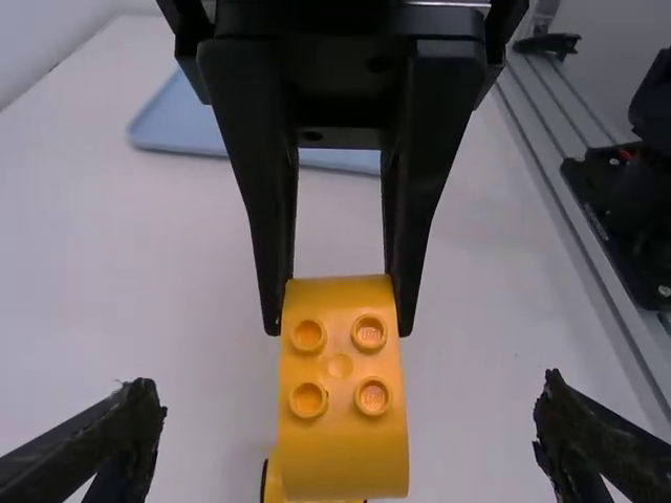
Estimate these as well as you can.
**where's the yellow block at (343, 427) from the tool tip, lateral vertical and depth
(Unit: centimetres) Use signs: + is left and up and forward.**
(0.1, -0.7, 0.0)

